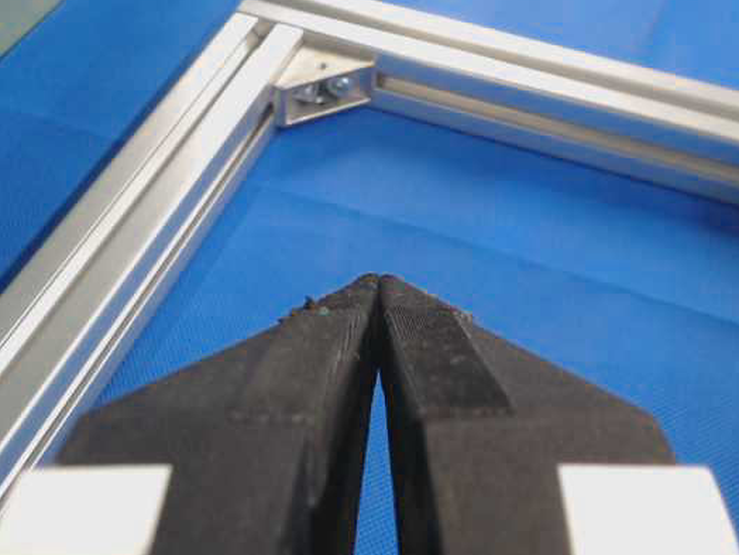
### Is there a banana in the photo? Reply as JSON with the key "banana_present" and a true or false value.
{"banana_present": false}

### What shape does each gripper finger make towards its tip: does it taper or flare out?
It tapers to a point

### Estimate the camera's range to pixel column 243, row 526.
0.064 meters.

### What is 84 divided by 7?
12

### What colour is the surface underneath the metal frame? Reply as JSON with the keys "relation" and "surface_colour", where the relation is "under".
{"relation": "under", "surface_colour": "blue"}

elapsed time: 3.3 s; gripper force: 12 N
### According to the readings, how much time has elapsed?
The elapsed time is 3.3 s.

